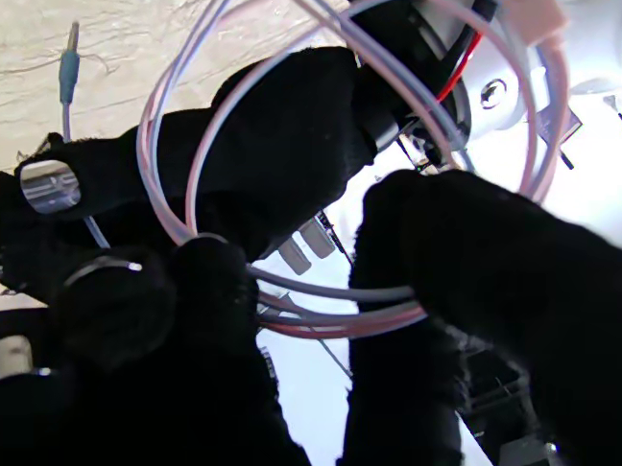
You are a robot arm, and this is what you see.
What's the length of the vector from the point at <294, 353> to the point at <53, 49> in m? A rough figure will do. around 0.75 meters
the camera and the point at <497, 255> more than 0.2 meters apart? no
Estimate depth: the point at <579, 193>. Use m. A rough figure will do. around 4.37 meters
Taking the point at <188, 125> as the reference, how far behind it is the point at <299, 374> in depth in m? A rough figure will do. around 0.81 meters
